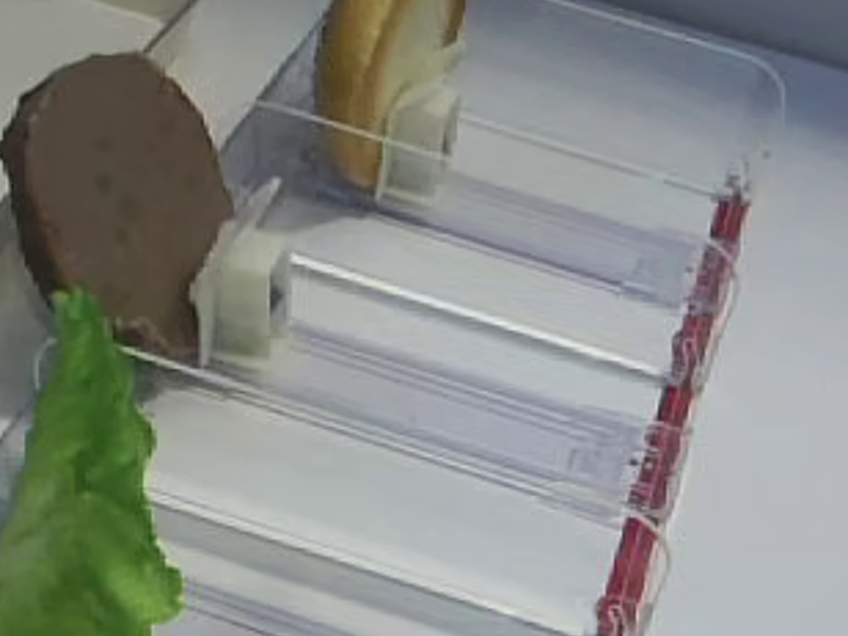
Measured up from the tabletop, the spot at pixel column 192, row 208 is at 4.2 cm.
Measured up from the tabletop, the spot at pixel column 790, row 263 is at 0.0 cm.
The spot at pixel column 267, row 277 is 4.3 cm above the tabletop.
